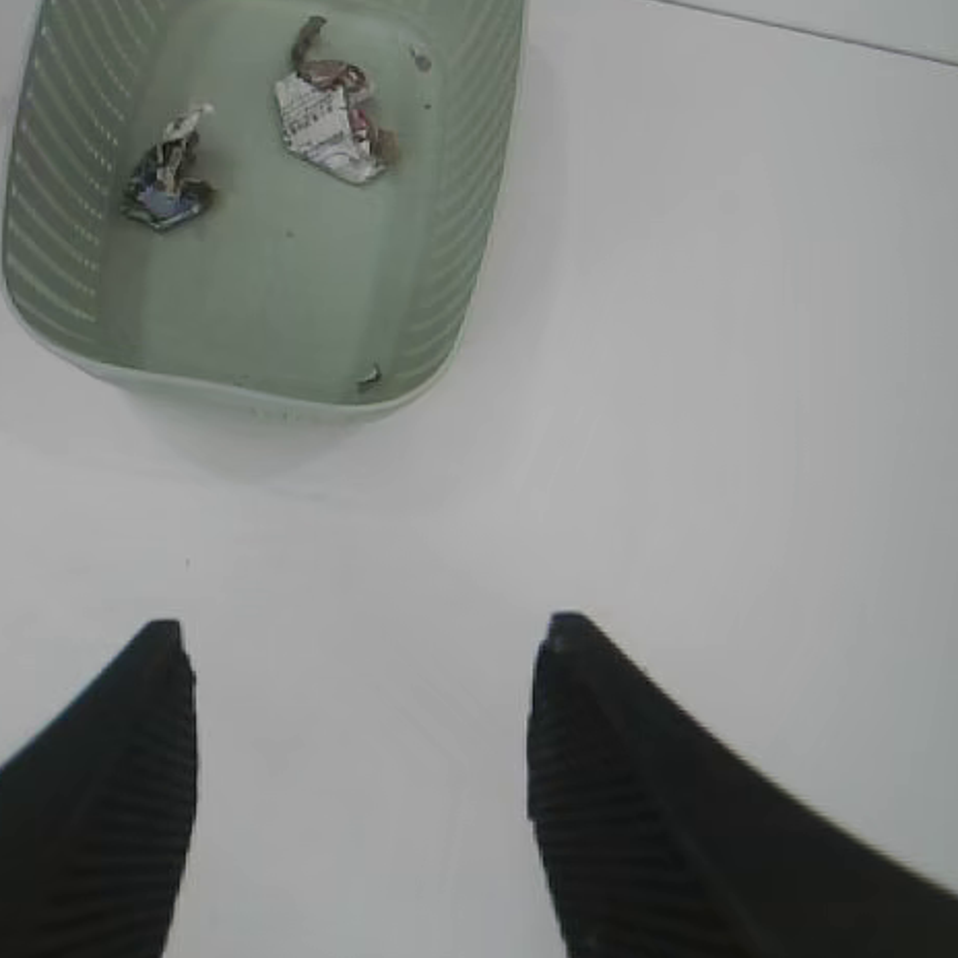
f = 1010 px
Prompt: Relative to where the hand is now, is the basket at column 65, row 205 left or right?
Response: Compared with the jaws, the basket at column 65, row 205 is off to the left.

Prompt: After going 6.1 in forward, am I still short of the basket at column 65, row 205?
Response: Yes

